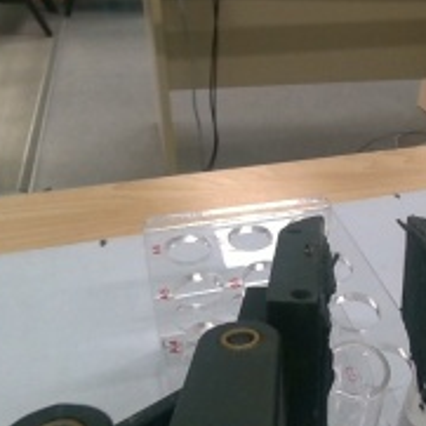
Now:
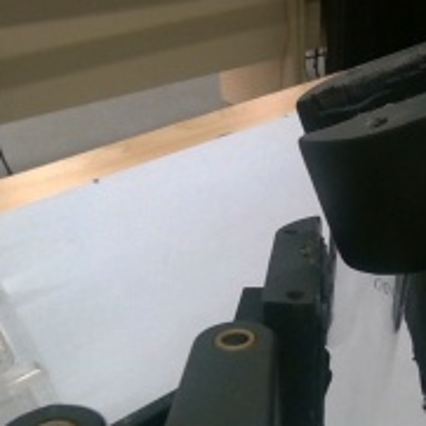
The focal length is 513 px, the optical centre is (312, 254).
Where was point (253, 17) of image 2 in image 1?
out of view
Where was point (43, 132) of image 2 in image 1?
[243, 100]
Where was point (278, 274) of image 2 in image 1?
on the gripper
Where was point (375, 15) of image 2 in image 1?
out of view
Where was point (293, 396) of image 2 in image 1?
on the gripper
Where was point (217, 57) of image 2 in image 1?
out of view
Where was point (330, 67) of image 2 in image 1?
out of view
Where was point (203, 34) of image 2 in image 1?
out of view
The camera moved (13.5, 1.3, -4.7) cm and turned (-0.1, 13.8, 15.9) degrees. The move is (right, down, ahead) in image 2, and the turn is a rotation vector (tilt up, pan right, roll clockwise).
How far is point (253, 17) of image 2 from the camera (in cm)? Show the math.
Same point in image 1: out of view, so can't triangulate
Depth ≈ 165.8 cm
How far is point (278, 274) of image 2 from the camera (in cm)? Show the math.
Same point in image 1: it moves with the camera, so can't triangulate
Depth ≈ 8.6 cm
